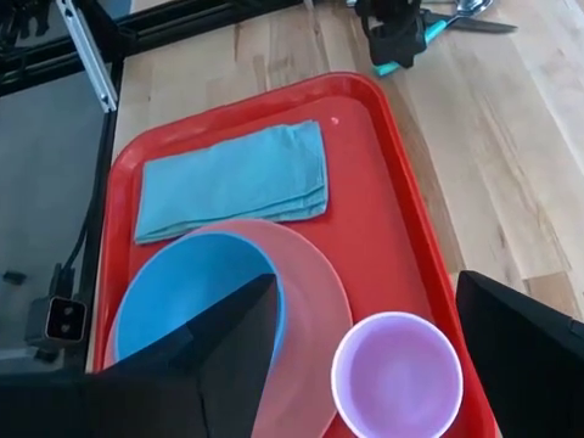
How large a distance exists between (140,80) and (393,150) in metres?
0.419

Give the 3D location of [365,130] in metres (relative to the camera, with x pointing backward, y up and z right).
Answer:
(-0.457, 0.104, 0.087)

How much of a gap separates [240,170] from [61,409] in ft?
1.469

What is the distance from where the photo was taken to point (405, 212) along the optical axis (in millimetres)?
392

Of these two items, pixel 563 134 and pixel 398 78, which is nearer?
pixel 563 134

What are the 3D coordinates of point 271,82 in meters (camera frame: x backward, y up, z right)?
(-0.540, 0.186, -0.026)

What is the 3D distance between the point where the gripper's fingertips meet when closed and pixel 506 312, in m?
0.039

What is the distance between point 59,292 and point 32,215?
1659 millimetres

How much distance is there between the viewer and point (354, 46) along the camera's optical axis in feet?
1.724

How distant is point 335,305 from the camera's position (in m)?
0.366

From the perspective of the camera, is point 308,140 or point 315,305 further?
point 308,140

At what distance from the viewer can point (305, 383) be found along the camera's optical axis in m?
0.353

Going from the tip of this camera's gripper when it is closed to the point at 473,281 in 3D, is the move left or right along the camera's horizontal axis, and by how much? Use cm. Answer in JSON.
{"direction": "right", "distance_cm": 2.3}

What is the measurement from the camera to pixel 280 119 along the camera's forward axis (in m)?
0.504

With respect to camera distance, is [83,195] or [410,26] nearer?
[410,26]

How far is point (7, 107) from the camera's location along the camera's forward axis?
88.72 inches

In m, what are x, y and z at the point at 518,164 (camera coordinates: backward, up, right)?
(-0.386, 0.056, 0.235)

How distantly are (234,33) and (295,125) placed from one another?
234 millimetres

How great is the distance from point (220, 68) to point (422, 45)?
31.3 cm

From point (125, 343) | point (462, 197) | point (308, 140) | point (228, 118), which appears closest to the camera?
point (125, 343)

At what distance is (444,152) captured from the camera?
0.418 meters

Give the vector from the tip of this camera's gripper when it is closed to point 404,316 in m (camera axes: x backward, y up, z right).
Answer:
(-0.161, -0.049, 0.057)

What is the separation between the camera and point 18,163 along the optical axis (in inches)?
79.51

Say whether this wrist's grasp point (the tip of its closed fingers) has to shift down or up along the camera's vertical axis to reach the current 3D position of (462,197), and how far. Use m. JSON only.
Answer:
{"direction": "up", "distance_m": 0.041}

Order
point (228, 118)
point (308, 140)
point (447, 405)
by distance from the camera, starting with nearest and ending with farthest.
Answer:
point (447, 405)
point (308, 140)
point (228, 118)

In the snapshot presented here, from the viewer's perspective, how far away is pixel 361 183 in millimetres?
429

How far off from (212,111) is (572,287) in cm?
45.3
